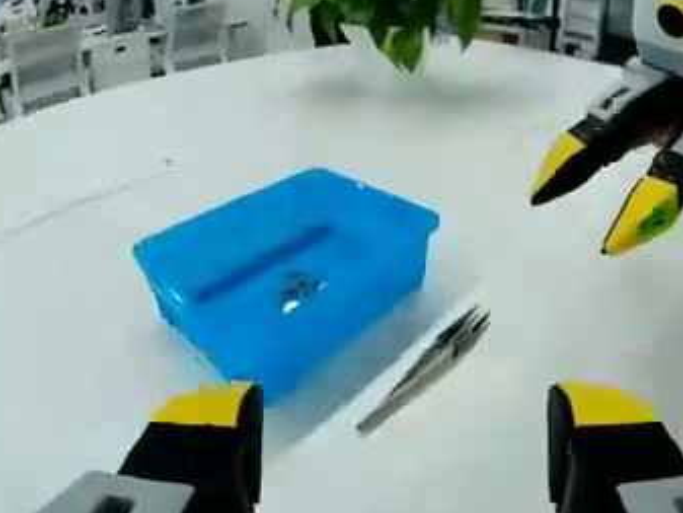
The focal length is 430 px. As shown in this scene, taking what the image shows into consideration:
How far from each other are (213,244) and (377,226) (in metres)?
0.119

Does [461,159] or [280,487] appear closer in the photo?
[280,487]

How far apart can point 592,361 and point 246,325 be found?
21.6cm

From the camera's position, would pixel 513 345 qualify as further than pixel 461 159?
No

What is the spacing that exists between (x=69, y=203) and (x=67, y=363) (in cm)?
24.3

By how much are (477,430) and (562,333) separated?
9.7cm

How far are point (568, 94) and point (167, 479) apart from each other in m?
1.031

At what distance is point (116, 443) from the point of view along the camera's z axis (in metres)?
0.189

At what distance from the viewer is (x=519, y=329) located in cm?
25.7

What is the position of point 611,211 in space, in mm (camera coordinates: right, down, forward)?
(276, -39, 376)

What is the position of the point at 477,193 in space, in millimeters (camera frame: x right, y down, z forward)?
(137, -63, 415)

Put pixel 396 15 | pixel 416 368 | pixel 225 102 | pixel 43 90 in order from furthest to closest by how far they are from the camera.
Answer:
pixel 43 90 > pixel 225 102 > pixel 396 15 > pixel 416 368

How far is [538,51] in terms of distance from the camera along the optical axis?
1.492 meters

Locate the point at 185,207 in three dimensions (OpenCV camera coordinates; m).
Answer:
(-0.153, -0.043, 0.396)

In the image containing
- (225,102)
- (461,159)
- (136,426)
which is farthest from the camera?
(225,102)

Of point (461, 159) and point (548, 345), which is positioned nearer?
point (548, 345)

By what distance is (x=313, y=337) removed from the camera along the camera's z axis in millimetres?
224

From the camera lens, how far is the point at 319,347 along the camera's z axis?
232mm

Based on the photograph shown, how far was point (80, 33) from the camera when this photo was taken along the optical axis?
181.3 centimetres

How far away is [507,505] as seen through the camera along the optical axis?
6.35 inches

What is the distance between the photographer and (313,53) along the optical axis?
1.214m

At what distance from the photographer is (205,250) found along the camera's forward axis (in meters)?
0.282

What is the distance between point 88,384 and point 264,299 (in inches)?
5.22
